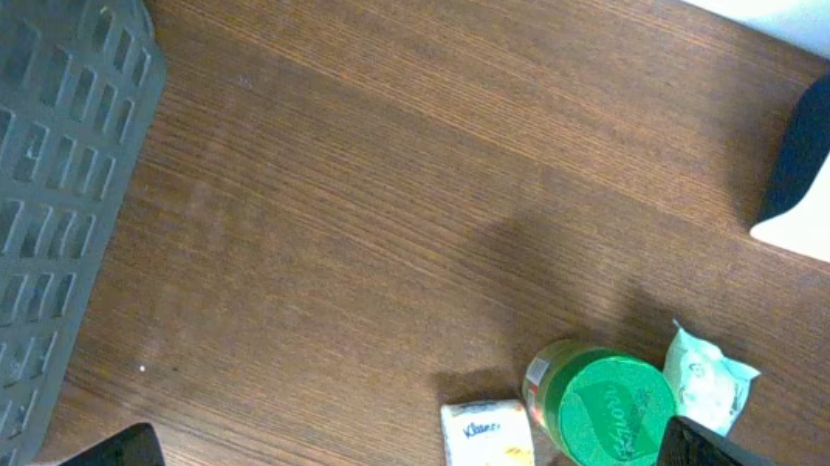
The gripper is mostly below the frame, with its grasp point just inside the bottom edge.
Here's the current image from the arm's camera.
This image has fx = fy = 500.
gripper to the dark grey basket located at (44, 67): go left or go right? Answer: Going by the photo, left.
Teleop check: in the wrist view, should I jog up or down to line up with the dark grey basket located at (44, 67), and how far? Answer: I'd say 6 cm up.
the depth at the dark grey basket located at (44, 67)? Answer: 23 cm from the camera.
